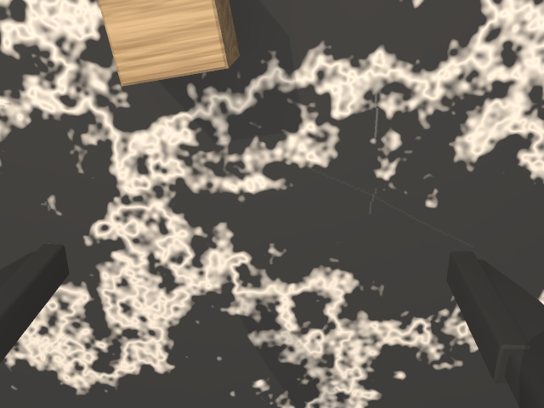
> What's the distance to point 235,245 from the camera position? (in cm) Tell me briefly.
It's about 19.7 cm away.
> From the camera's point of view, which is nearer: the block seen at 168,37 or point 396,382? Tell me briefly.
Closer: the block seen at 168,37
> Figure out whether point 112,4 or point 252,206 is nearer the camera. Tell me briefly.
Looks like point 112,4.
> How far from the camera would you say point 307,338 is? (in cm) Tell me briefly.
I'd say 21.1 cm.
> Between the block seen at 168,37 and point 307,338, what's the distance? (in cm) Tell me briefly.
I get 12.4 cm.
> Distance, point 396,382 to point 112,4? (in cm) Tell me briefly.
They're about 17.0 cm apart.
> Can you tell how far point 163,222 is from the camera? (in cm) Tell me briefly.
About 19.5 cm from the camera.
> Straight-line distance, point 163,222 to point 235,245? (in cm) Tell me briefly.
I get 2.7 cm.
